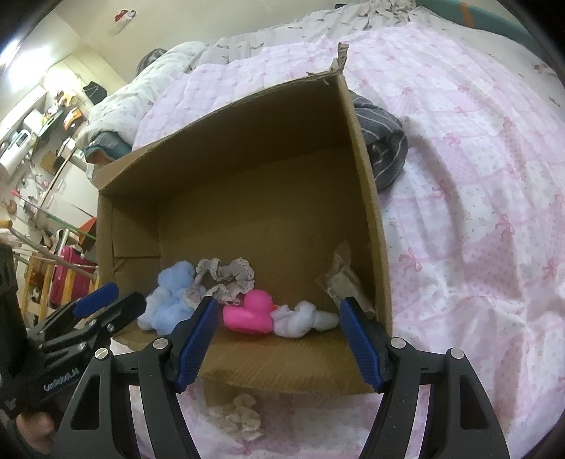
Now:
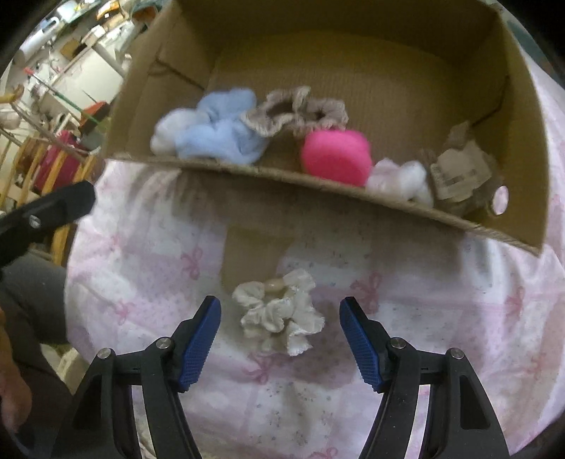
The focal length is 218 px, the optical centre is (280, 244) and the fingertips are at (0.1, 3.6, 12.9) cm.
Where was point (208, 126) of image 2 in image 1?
[166, 310]
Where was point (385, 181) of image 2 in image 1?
[283, 326]
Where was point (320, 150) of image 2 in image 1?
[231, 324]
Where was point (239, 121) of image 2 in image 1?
[183, 301]
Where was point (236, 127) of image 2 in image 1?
[182, 308]
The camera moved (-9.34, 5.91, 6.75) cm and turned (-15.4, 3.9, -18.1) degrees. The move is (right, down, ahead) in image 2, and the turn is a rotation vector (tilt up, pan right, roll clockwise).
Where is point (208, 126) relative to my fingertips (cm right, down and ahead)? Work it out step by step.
Same point in image 1: (166, 310)
Lens distortion: too large to triangulate
Depth: about 13.2 cm
Right of the camera: about -5.2 cm
Down from the camera: about -8.4 cm
Offset = (right, down, depth) - fingertips = (-5.2, -8.4, 13.2) - (0.1, 3.6, 12.9) = (-5.3, -12.0, 0.3) cm
Between the fingers? no
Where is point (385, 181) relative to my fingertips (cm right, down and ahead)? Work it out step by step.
Same point in image 1: (283, 326)
Lens distortion: too large to triangulate
Depth: about 12.4 cm
Right of the camera: about 6.7 cm
Down from the camera: about -4.1 cm
Offset = (right, down, depth) - fingertips = (6.7, -4.1, 12.4) - (0.1, 3.6, 12.9) = (6.6, -7.7, -0.5) cm
Between the fingers? no
